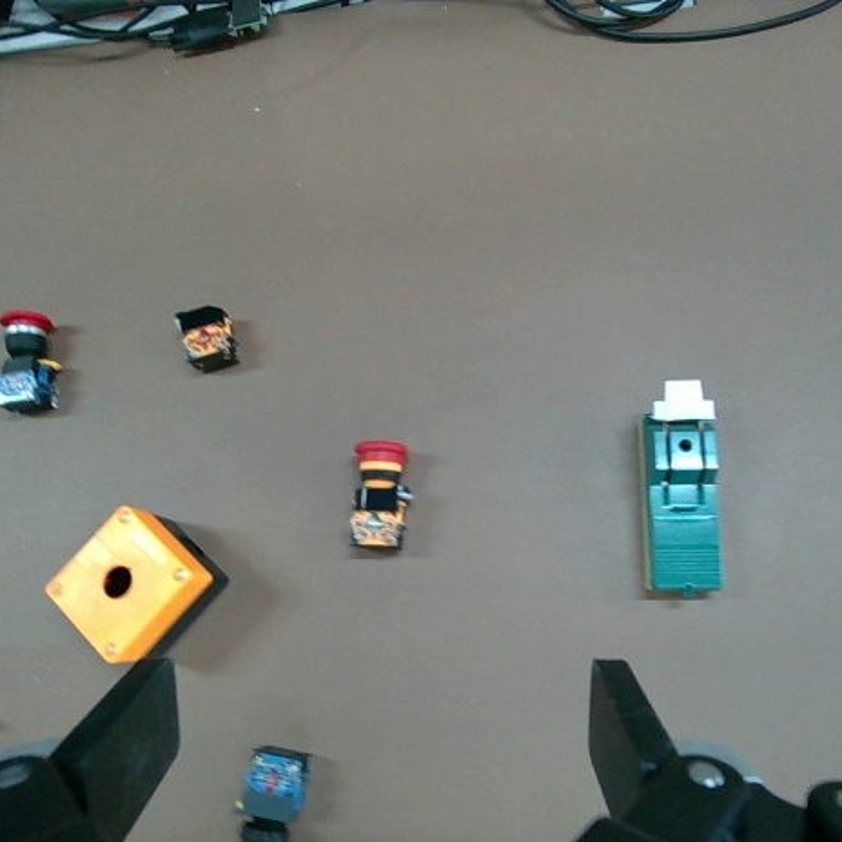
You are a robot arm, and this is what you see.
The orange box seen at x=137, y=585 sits 18 in from the camera.
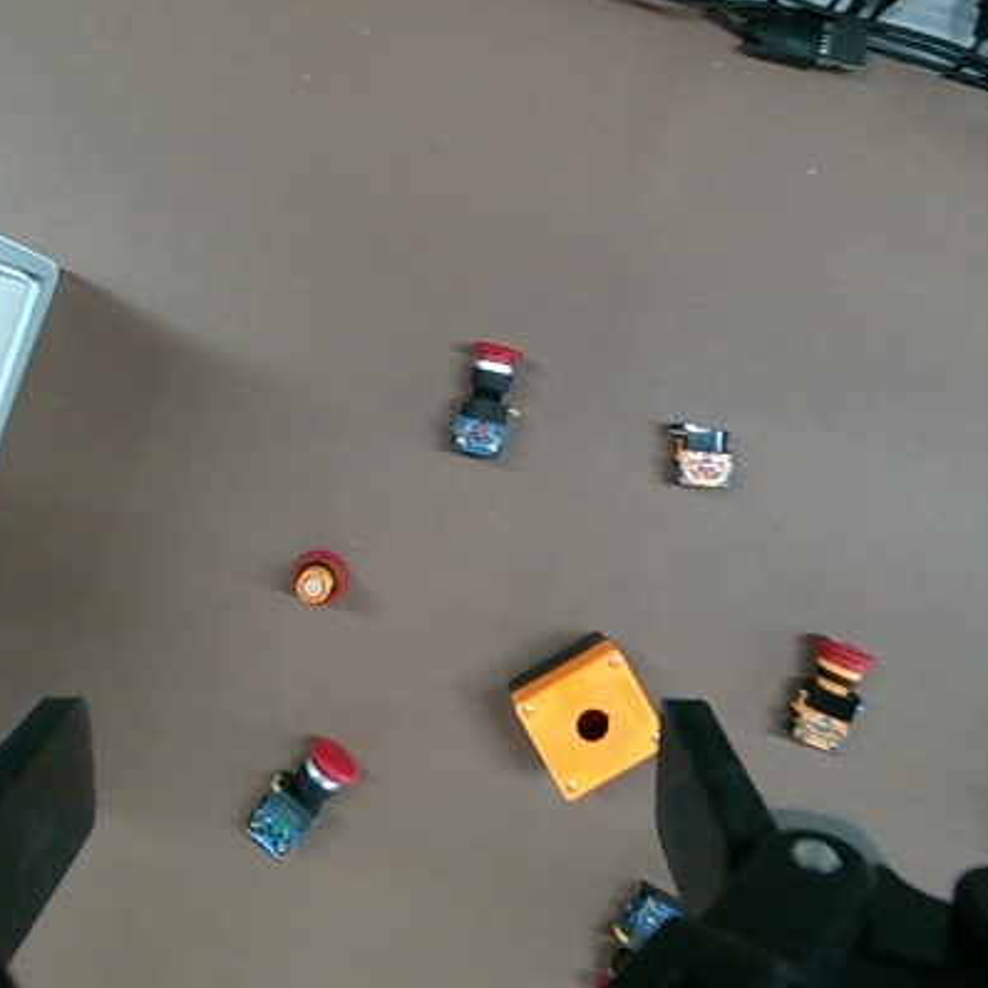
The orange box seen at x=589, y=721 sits 25 in from the camera.
